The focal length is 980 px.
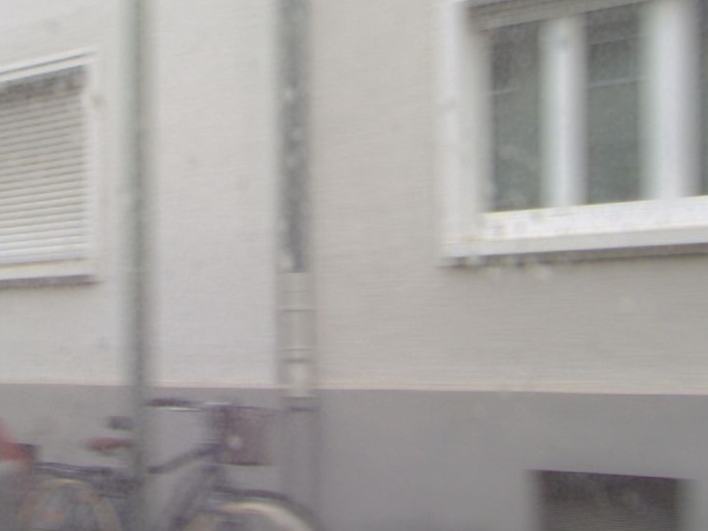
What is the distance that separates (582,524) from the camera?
570 centimetres

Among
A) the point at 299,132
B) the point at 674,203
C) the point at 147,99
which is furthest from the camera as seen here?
the point at 299,132

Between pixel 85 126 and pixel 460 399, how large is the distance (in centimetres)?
338

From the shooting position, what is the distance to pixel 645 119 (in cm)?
606

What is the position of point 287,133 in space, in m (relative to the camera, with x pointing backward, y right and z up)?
(-6.33, -0.44, 0.80)

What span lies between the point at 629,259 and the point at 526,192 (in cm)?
90

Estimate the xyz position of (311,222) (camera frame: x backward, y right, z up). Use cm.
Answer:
(-633, -28, 26)

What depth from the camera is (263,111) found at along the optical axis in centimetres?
631

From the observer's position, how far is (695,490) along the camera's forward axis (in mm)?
5271

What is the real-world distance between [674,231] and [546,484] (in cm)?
153

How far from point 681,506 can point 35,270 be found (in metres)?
4.47

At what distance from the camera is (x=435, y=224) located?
6.01 m

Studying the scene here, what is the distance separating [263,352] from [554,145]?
2099 mm

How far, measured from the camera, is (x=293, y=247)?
6.24 m

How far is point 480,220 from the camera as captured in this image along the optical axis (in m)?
6.16

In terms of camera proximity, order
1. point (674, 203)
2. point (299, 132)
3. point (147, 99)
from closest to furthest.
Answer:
point (147, 99) < point (674, 203) < point (299, 132)

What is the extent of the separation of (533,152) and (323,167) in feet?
4.18

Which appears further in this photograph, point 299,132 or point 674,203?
point 299,132

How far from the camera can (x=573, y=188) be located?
595 centimetres

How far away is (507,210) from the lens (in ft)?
20.6

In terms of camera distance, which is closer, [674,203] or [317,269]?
[674,203]

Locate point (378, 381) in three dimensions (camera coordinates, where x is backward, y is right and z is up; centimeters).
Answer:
(-610, 14, -69)
